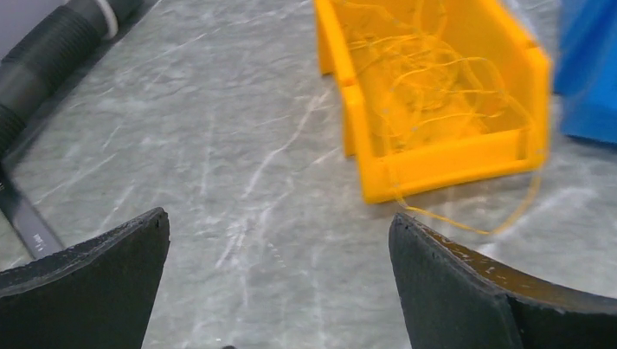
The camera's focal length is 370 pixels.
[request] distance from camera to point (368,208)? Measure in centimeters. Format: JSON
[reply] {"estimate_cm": 26.7}
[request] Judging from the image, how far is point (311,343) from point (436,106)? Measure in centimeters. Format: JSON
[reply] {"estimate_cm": 20.0}
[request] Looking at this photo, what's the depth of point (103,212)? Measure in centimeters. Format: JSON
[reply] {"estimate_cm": 28.2}
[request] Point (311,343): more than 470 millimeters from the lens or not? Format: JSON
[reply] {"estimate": false}
